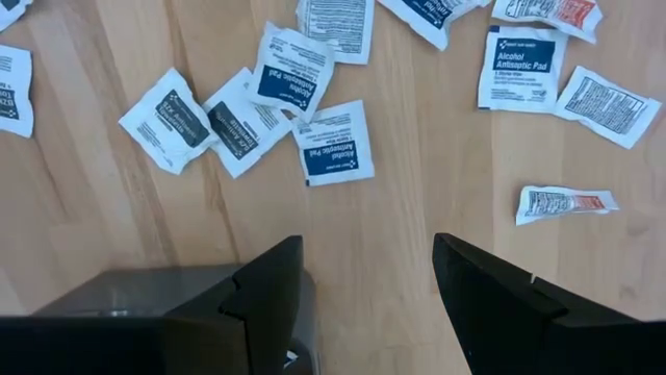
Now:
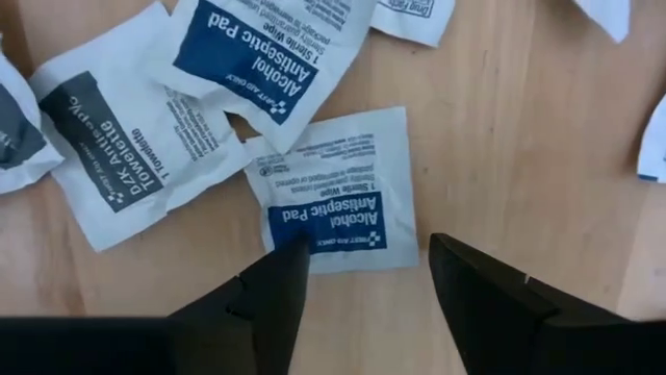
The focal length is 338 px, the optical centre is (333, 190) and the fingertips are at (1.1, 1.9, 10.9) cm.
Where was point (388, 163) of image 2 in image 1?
[357, 126]
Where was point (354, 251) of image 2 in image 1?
[344, 171]
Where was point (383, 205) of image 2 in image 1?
[356, 147]
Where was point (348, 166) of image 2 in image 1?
[338, 128]
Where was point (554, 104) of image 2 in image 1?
[429, 81]
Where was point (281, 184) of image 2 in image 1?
[308, 138]
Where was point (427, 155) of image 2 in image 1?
[373, 115]
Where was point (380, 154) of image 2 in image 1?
[353, 122]
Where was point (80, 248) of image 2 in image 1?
[224, 180]
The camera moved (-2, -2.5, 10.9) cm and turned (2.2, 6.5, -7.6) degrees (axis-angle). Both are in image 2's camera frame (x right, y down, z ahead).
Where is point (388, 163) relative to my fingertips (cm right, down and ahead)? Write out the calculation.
Same point in image 1: (357, 126)
Lens distortion: small
Corrected for the turn = (357, 126) rotated by (-2.2, -6.5, 7.6) degrees = (326, 141)
Shift in x = 326 - 388 = -62 px
Pixels from centre = 326 - 333 = -7 px
Depth = (focal length * move right - pixels from centre * move ahead) / shift = (338 * (-2) - (-7) * 10.9) / (-62) = (-676 - (-76.3)) / (-62) = -599.7 / (-62) = 9.7 cm
Right of the camera = (x - centre x) * depth / focal length = (388 - 333) * 9.7 / 338 = 1.6 cm
Down from the camera = (y - centre y) * depth / focal length = (163 - 190) * 9.7 / 338 = -0.8 cm
From the fingertips = (right, down, depth) - fingertips = (1.6, -0.8, 9.7) - (1.1, 1.9, 10.9) = (0.5, -2.7, -1.2) cm
If I closed now, would that point be between the fingertips? no
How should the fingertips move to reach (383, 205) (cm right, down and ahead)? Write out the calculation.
Same point in image 1: (356, 147)
Lens distortion: small
Corrected for the turn = (356, 147) rotated by (-2.2, -6.5, 7.6) degrees = (322, 161)
Shift in x = 322 - 383 = -61 px
Pixels from centre = 322 - 333 = -11 px
Depth = (focal length * move right - pixels from centre * move ahead) / shift = (338 * (-2) - (-11) * 10.9) / (-61) = (-676 - (-119.9)) / (-61) = -556.1 / (-61) = 9.1 cm
Right of the camera = (x - centre x) * depth / focal length = (383 - 333) * 9.1 / 338 = 1.3 cm
Down from the camera = (y - centre y) * depth / focal length = (205 - 190) * 9.1 / 338 = 0.4 cm
From the fingertips = (right, down, depth) - fingertips = (1.3, 0.4, 9.1) - (1.1, 1.9, 10.9) = (0.2, -1.5, -1.8) cm
If I closed now, would that point be between the fingertips? no
